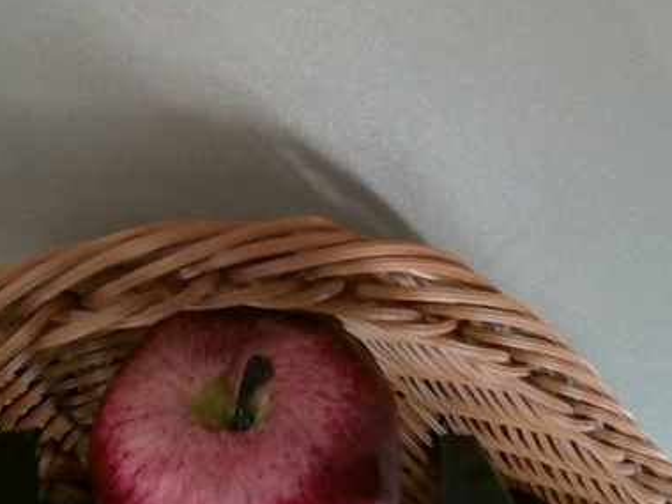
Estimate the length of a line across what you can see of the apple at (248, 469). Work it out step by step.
Real span ≈ 6.8 cm
Edge pixels: (91, 469), (398, 469)
Span in pixels = 398 − 91 = 307 px
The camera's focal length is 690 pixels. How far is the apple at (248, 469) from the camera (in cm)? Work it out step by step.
Depth = focal length × real span ÷ span in pixels = 690 × 6.8 ÷ 307 = 15.3 cm
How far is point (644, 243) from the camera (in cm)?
23.7
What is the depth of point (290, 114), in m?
0.191
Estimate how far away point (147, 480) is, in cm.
14.1
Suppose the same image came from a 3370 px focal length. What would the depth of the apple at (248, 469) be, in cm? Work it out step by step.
Depth = focal length × real span ÷ span in pixels = 3370 × 6.8 ÷ 307 = 74.6 cm
